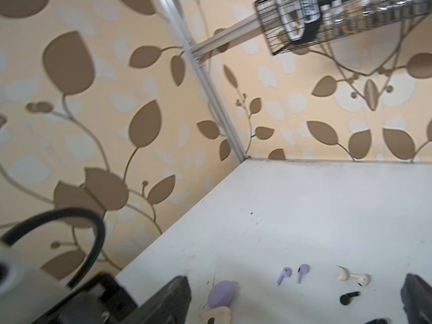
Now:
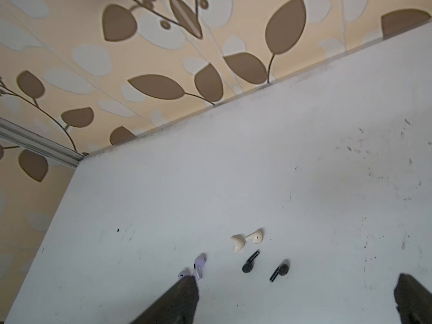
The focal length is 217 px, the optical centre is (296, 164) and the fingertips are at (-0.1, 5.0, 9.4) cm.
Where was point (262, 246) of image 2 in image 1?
[364, 290]
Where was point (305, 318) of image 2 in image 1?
out of view
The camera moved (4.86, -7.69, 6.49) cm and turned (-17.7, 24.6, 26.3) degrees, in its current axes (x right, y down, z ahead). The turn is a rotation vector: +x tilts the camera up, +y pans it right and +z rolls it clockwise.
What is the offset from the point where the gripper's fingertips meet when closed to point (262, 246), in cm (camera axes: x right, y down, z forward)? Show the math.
Match in image 1: (364, 290)
Lens distortion: small
Corrected for the turn = (364, 290) rotated by (17.7, -24.6, -26.3) degrees = (296, 192)
Disparity in y = 192 − 246 = -54 px
Pixels from centre = 192 − 164 = 28 px
Depth = (focal length × move down − pixels from centre × move ahead) ÷ disparity = (217 × (-7.69) − 28 × 6.49) ÷ (-54) = (-1668.73 − 181.72) ÷ (-54) = -1850.45 ÷ (-54) = 34.3 cm
Right of the camera ≈ -5.5 cm
Down from the camera ≈ 12.2 cm
From the fingertips = (right, down, depth) − fingertips = (-5.5, 12.2, 34.3) − (-0.1, 5.0, 9.4) = (-5.4, 7.2, 24.9) cm
Between the fingers? no
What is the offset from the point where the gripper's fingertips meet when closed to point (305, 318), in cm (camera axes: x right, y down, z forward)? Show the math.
Match in image 1: out of view, so can't triangulate
Depth by eye ≈ 27.6 cm
Right of the camera ≈ 1.2 cm
Down from the camera ≈ 18.4 cm
From the fingertips = (right, down, depth) − fingertips = (1.2, 18.4, 27.6) − (-0.1, 5.0, 9.4) = (1.3, 13.4, 18.2) cm
Between the fingers? no
